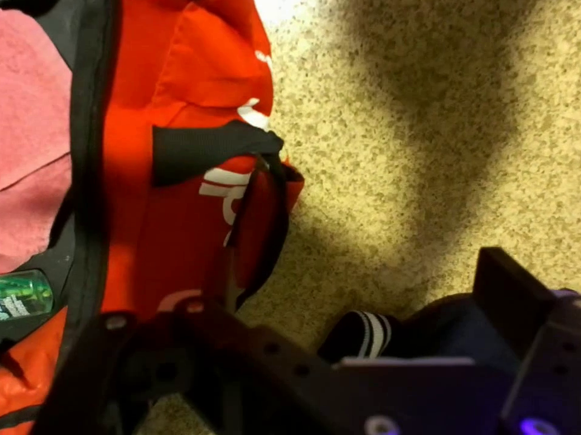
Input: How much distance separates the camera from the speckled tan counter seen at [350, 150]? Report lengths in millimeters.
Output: 369 mm
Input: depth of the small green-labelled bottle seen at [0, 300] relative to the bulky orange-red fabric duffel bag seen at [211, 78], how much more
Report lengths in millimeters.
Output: 93 mm
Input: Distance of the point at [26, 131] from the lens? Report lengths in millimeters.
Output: 270 mm
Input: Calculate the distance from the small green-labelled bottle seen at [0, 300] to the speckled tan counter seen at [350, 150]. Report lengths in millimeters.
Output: 297 mm
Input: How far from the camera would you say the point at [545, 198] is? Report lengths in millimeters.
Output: 409 mm
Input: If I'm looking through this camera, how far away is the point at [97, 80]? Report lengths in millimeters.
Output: 200 mm
